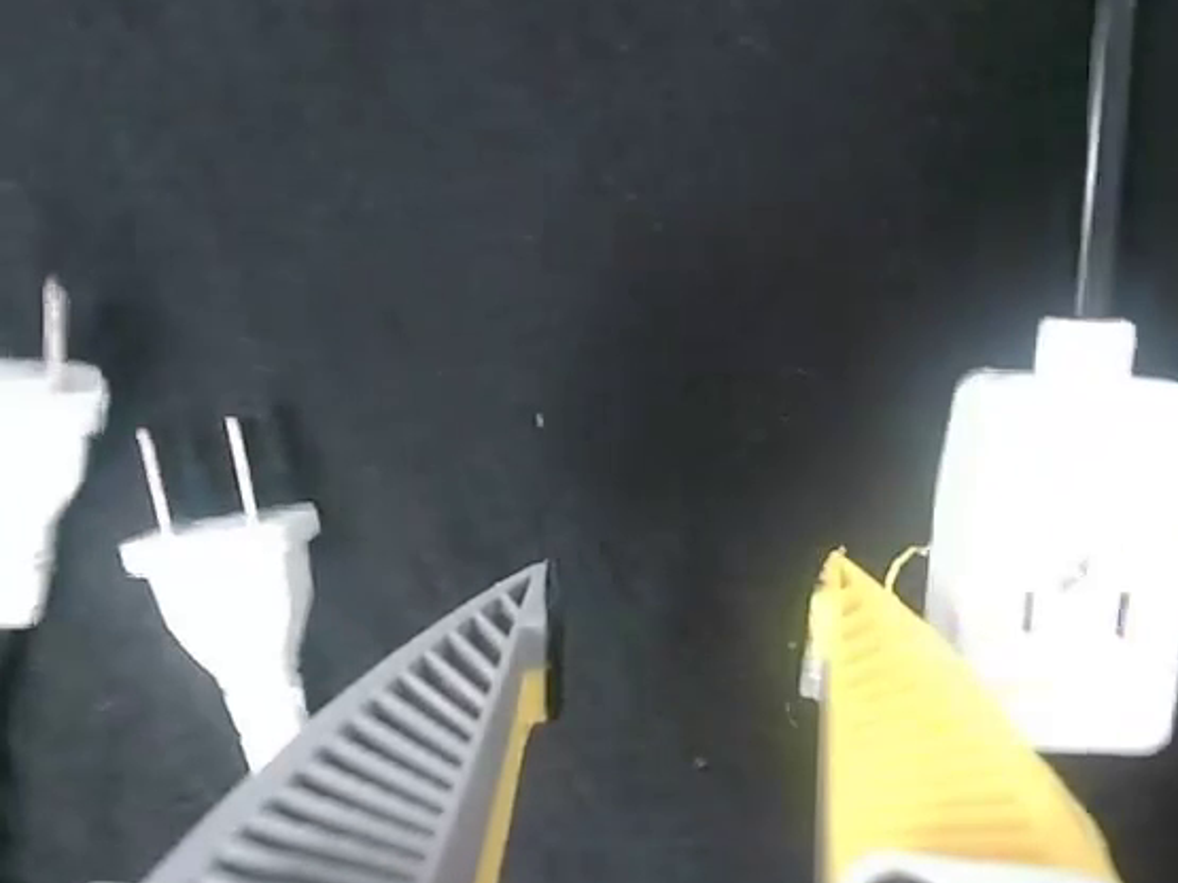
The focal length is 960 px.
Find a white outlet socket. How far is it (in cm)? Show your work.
Pixel: (1070, 559)
Edges: (1047, 752), (1086, 321)
Span in the image = sqrt((1086 - 1047)^2 + (752 - 321)^2) = 433 px
Physical span: about 5.6 cm
Depth = focal length * physical span / span in the image = 960 * 5.6 / 433 = 12.4 cm
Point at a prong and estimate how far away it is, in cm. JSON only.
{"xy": [56, 327], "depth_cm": 13.5}
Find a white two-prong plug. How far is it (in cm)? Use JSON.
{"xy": [223, 576], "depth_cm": 13.5}
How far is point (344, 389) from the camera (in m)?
0.143
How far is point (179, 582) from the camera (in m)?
0.135
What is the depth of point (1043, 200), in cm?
13.6
